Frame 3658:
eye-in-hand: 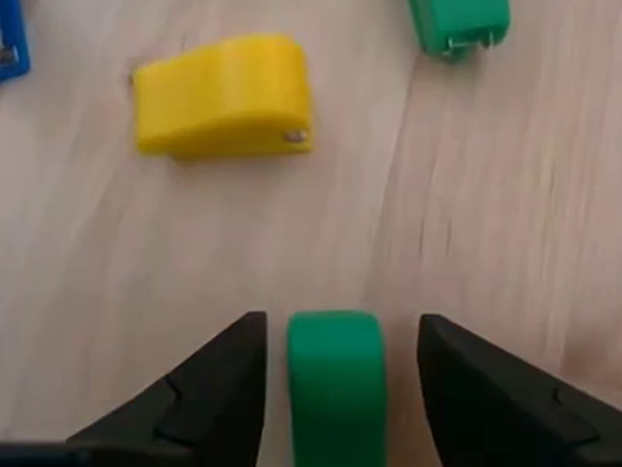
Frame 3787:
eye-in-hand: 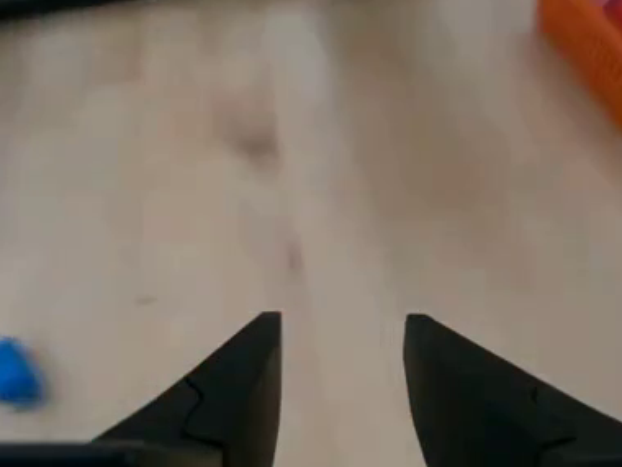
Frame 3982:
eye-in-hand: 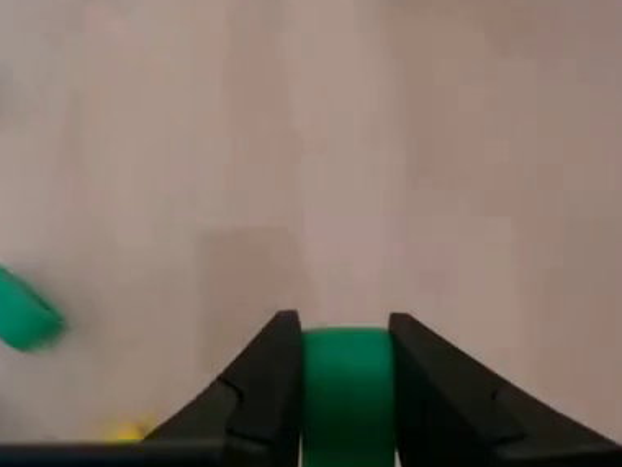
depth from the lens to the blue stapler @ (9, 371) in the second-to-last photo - 25.4 cm
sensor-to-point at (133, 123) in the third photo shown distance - 23.4 cm
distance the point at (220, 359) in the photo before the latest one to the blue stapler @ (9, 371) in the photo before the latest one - 22.5 cm
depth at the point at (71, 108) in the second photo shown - 38.7 cm
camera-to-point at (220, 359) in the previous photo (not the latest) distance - 8.1 cm
